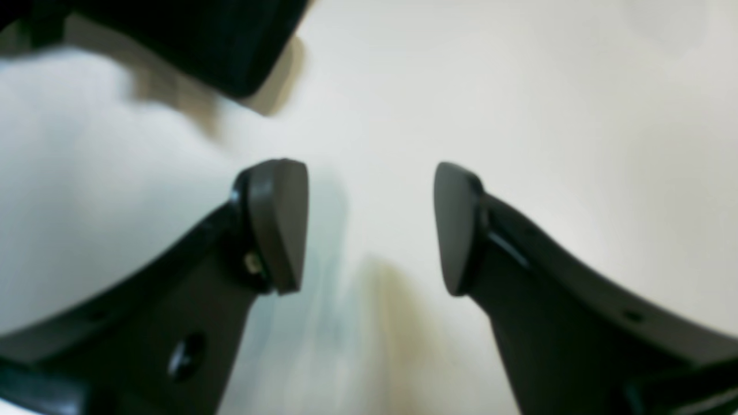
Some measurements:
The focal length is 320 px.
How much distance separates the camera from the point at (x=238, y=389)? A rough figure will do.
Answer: 150 millimetres.
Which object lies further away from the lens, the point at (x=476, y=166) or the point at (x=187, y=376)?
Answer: The point at (x=476, y=166).
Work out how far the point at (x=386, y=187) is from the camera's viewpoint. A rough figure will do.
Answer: 165 millimetres.
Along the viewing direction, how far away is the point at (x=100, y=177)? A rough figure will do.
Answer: 155 millimetres.
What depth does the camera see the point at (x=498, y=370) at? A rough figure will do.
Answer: 159 millimetres.
